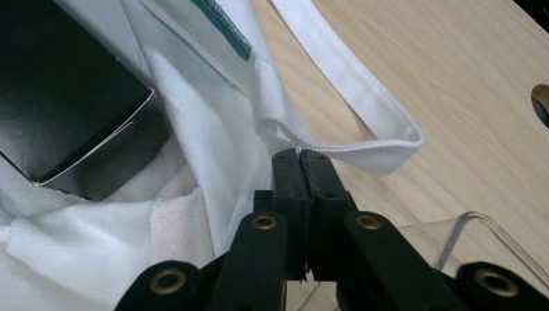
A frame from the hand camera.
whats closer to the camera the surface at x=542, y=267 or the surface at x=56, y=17 The surface at x=56, y=17
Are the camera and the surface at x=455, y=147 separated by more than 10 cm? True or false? True
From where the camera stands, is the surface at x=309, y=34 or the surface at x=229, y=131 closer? The surface at x=229, y=131
